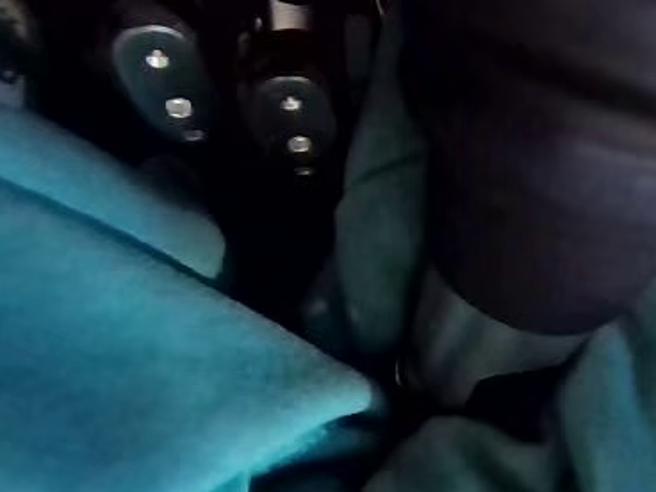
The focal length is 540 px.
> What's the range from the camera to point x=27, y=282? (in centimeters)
7.3
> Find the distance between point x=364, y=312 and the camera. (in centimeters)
9.3
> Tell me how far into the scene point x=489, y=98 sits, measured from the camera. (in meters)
0.067
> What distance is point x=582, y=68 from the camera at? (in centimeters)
5.9
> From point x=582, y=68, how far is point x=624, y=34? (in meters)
0.006
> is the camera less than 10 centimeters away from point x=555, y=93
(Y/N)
Y
